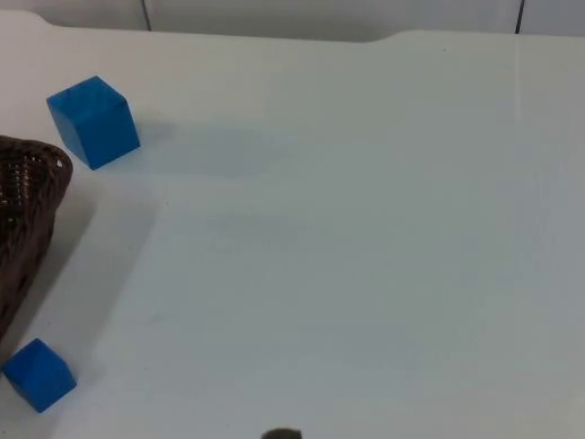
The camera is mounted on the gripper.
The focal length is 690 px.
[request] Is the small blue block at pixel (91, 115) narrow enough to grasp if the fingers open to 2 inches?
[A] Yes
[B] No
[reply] [B] No
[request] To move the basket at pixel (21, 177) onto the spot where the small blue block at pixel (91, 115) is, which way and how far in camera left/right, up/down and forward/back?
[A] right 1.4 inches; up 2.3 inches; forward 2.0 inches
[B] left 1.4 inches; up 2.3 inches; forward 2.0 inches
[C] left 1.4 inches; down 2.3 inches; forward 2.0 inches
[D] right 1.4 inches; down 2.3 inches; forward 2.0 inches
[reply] [A] right 1.4 inches; up 2.3 inches; forward 2.0 inches
